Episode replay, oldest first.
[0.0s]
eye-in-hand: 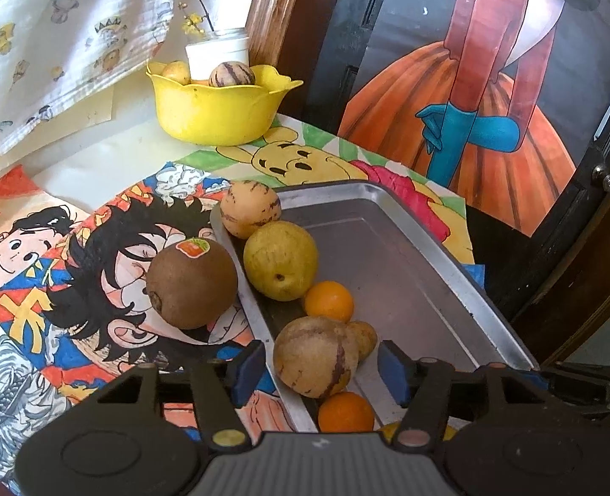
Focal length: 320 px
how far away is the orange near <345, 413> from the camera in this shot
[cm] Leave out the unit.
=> 14.9
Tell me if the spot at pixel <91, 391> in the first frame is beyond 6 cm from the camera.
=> Yep.
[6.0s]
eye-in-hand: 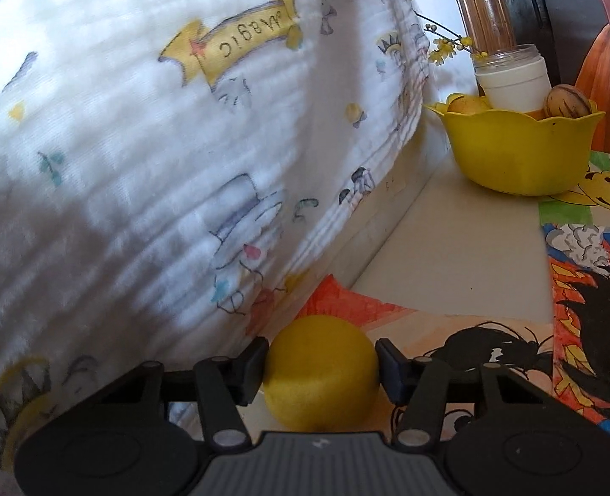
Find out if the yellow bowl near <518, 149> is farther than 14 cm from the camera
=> Yep.
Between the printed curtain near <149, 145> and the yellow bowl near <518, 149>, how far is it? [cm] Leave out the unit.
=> 29.0
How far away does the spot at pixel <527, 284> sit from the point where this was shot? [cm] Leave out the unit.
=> 17.9
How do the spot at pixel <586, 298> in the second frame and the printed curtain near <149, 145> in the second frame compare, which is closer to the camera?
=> printed curtain near <149, 145> in the second frame
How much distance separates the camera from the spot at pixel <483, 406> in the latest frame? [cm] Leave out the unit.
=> 6.6
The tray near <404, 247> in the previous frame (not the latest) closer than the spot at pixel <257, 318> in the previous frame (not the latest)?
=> Nope.
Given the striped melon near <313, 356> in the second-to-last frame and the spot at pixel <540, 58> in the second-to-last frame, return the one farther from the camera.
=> spot at pixel <540, 58> in the second-to-last frame
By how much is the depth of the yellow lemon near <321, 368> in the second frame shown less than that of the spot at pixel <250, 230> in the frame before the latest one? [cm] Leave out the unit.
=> 13.8
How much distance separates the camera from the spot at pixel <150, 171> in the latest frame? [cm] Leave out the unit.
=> 7.1
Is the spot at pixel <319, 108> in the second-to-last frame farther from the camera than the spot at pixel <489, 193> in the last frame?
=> Yep.
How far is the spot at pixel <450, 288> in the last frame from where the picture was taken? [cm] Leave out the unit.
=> 20.3
